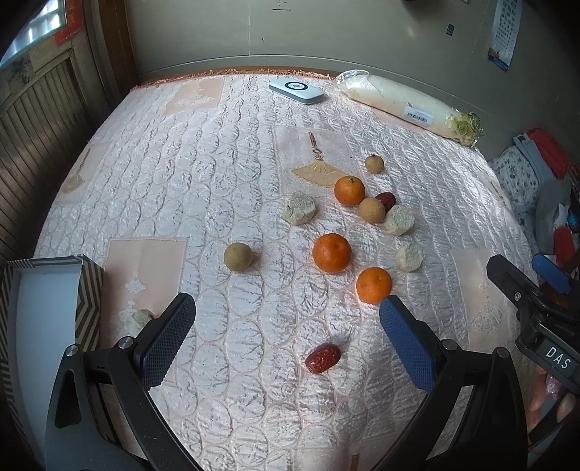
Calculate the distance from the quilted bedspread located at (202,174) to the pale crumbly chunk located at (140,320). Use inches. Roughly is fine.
Close to 7 in.
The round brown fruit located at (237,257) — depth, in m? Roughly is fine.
The round brown fruit located at (237,257) sits about 0.18 m away.
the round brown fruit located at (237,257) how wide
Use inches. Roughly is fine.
Close to 1 in.
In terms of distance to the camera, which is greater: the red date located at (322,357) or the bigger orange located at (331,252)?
The bigger orange is farther.
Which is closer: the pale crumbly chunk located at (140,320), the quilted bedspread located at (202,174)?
The pale crumbly chunk sits closer.
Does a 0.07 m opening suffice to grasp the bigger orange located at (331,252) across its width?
Yes
